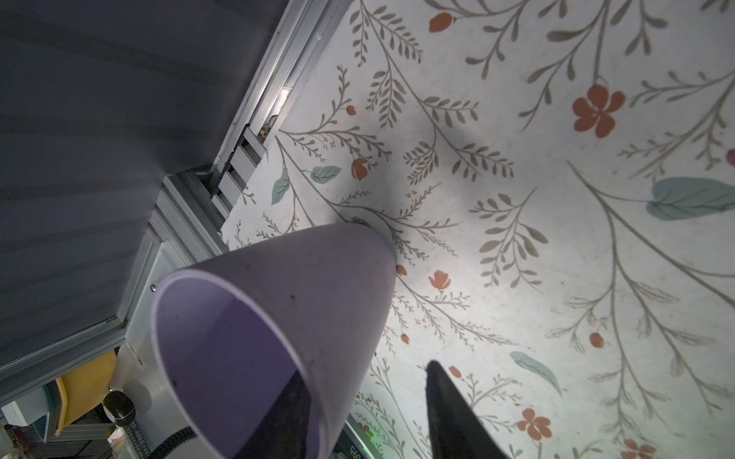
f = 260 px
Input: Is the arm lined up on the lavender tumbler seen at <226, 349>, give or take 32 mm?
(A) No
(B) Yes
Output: A
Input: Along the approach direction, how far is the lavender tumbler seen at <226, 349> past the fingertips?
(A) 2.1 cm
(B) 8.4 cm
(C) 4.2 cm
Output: A
